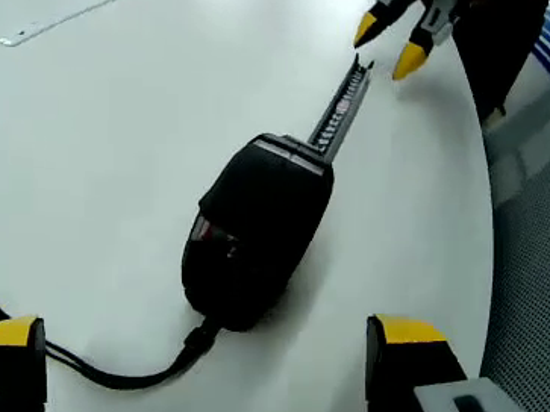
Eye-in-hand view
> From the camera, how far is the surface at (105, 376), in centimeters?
13cm from the camera.
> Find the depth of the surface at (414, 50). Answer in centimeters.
About 32cm.
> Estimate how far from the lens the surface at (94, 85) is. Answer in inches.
Estimated at 10in.
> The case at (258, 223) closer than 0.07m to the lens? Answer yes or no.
no
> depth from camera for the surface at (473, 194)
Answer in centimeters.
27cm or so.
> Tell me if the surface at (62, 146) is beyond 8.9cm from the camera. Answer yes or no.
yes
